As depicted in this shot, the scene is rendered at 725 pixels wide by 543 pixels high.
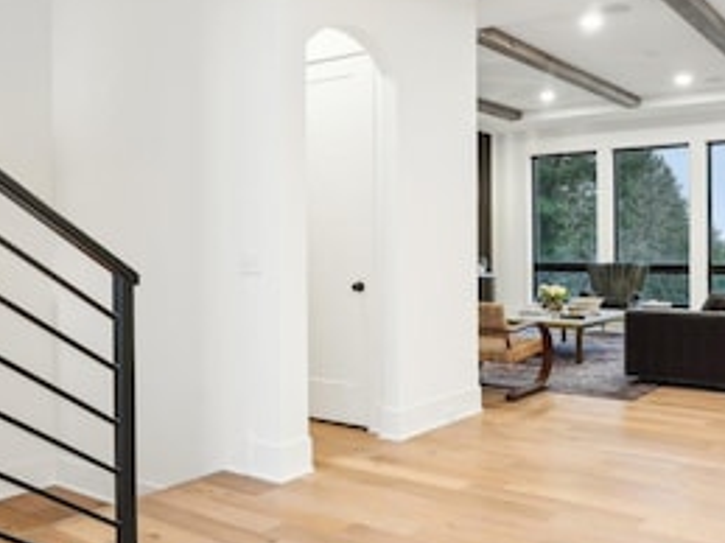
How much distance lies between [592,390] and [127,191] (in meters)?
3.70

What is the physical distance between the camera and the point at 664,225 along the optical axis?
10337mm

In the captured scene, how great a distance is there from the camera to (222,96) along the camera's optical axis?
4.10 m

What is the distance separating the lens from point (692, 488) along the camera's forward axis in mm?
3586

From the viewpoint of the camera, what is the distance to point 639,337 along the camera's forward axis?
632cm

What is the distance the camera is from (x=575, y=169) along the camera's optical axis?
1122cm

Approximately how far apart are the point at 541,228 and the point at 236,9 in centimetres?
836

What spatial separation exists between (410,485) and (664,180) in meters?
8.01

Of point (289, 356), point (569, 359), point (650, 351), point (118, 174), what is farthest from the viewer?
point (569, 359)

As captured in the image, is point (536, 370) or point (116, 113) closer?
point (116, 113)

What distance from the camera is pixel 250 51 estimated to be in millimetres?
3927

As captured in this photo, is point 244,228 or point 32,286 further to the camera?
point 32,286

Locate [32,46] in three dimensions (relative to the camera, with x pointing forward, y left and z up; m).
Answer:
(5.05, 2.04, 1.42)

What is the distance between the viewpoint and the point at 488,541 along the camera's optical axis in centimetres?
305

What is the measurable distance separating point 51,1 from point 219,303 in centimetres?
243

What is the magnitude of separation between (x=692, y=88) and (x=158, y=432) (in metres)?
7.25

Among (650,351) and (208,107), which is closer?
(208,107)

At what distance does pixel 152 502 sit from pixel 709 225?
336 inches

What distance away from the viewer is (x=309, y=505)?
353 centimetres

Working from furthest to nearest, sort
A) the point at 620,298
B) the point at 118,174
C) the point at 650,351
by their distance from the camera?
1. the point at 620,298
2. the point at 650,351
3. the point at 118,174

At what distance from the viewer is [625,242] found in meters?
10.7

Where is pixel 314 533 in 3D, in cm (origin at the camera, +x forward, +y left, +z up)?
(320, 17, -104)

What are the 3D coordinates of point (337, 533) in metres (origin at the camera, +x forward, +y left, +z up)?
(3.19, 0.08, -1.04)
